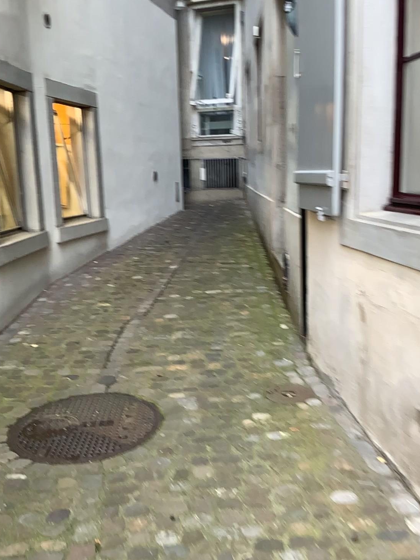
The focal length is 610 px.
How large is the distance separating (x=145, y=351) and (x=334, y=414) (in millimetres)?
1434

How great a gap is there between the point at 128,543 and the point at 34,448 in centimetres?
86

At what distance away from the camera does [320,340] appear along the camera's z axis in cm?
351

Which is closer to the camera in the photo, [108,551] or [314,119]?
[108,551]

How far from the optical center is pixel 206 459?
262cm

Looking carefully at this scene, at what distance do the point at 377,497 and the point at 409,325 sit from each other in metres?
0.66

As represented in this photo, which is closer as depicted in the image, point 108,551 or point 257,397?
point 108,551

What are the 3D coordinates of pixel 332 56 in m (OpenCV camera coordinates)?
(0.57, -1.05, 2.87)

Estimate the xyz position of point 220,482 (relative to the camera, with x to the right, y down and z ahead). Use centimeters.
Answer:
(4, 81, 243)

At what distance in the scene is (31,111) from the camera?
490 centimetres

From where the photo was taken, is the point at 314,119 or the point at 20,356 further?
the point at 20,356

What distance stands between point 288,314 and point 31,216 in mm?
2208

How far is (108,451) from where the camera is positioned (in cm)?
273

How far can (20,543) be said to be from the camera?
2.13 meters

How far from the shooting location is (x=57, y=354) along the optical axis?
3.97m

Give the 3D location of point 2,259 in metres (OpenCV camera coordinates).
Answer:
(-1.45, -0.14, 4.29)

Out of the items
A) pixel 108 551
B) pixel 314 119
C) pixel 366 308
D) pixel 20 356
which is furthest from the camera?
pixel 20 356

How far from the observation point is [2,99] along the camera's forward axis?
4.50 metres

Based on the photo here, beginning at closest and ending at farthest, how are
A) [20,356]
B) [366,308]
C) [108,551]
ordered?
1. [108,551]
2. [366,308]
3. [20,356]

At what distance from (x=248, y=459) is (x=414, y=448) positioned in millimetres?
692

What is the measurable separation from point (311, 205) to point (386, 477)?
4.62 ft

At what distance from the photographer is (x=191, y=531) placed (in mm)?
2150

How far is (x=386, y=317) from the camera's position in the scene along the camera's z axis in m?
2.50
